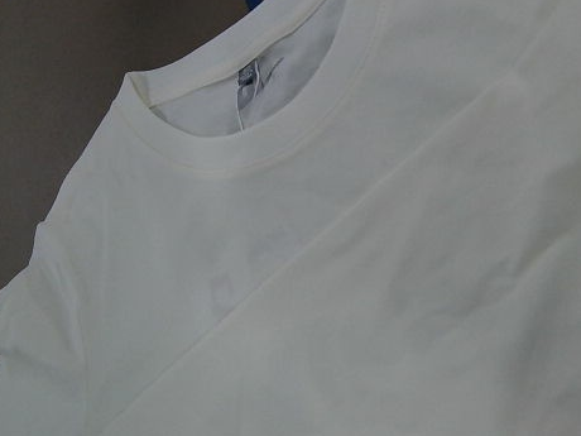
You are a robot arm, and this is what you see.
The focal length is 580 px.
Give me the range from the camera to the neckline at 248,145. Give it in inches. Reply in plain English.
Around 13.4 inches.
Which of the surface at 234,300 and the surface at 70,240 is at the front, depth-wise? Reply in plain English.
It looks like the surface at 234,300 is nearer.
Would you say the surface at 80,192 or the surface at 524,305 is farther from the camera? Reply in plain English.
It's the surface at 80,192.
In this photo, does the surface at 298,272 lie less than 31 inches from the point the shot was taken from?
Yep.
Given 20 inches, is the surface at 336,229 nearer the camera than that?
Yep.
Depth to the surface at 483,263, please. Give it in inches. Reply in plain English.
It's about 10.6 inches away.
